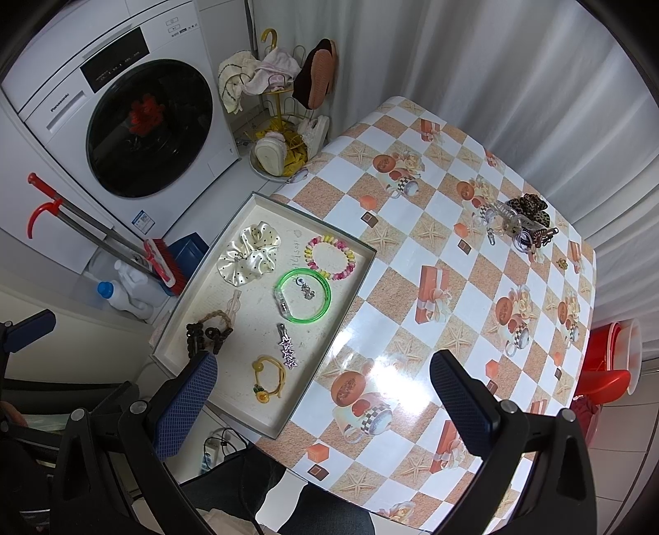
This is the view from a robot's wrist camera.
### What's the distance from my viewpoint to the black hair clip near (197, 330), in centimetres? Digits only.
32.2

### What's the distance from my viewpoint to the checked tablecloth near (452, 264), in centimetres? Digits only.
38.6

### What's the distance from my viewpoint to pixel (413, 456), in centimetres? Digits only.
29.5

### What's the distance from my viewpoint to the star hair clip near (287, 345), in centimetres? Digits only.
33.2

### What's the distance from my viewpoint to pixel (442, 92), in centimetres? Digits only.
52.9

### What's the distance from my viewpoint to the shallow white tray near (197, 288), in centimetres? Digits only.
34.8

